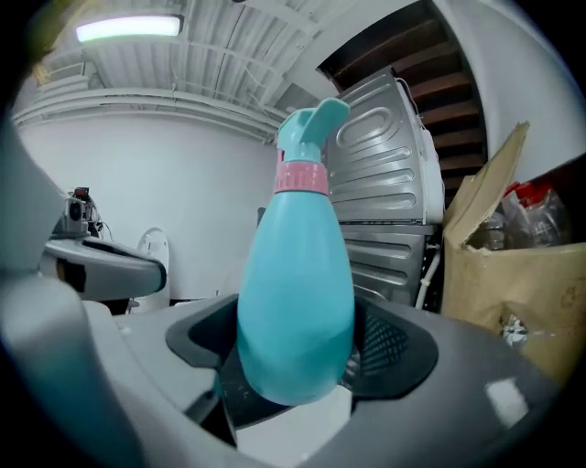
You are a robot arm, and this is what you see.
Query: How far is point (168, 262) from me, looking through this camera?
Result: 123.6 cm
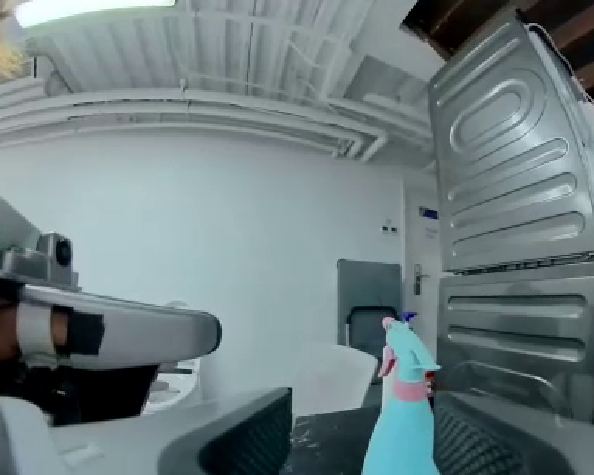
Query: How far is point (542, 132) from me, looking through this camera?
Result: 35.8 cm
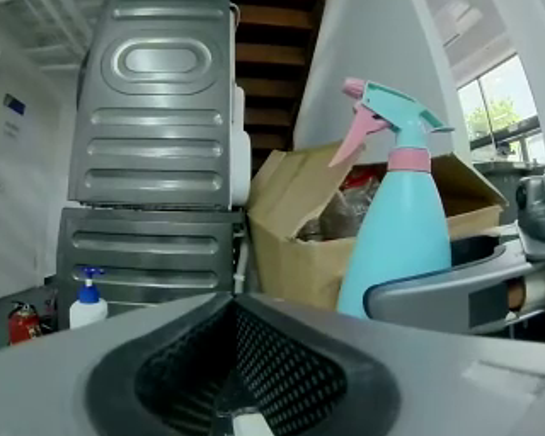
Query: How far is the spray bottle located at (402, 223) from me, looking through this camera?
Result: 16.8 cm
